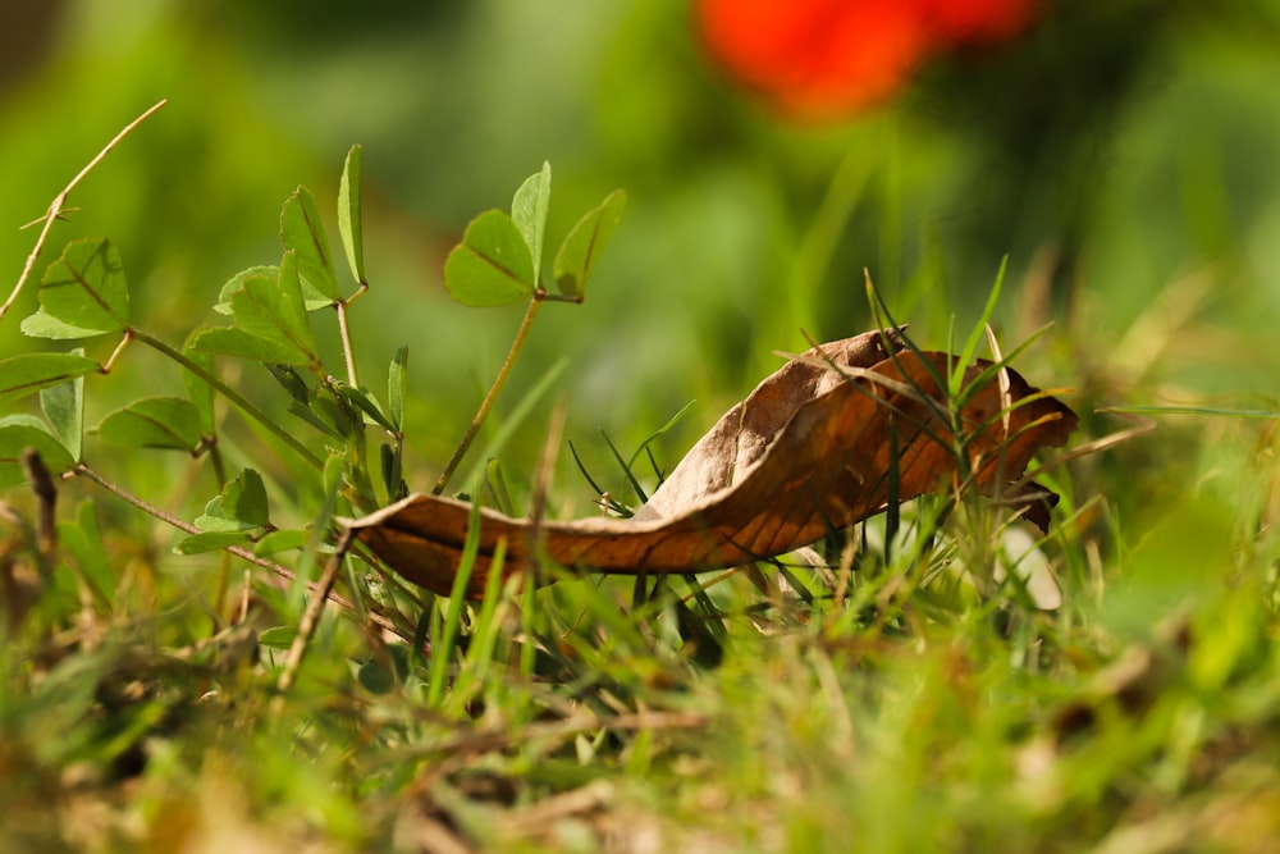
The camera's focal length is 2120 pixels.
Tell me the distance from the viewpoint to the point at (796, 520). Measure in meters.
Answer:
Its depth is about 0.22 m.
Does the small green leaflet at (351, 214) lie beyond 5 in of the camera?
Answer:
yes
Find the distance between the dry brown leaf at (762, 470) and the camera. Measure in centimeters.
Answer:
It's about 21 cm away.
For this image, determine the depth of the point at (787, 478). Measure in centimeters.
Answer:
It's roughly 21 cm from the lens.
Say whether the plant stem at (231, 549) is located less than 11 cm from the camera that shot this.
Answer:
no
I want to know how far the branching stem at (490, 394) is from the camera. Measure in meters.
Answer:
0.22 m from the camera.
